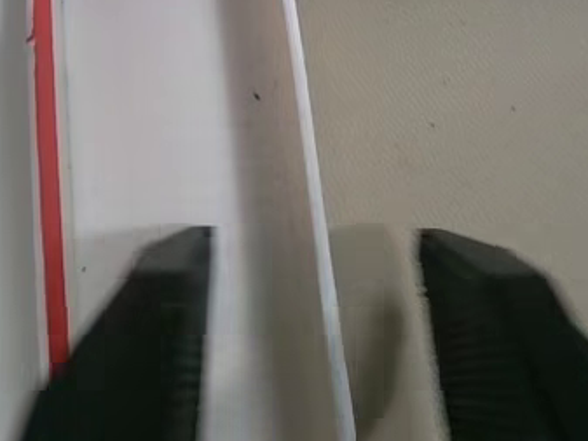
what is distance of the surface at [54, 260] to the camera Answer: I'd estimate 11.1 cm.
depth from camera for the surface at [245, 332] Answer: Maybe 11.4 cm.
depth of the surface at [51, 272] Answer: Somewhere near 11.0 cm.
Find the distance between the surface at [110, 168] and the camera. Answer: I'd say 11.3 cm.
At what distance from the camera does the surface at [578, 339] appear? Answer: It's 7.8 cm away.
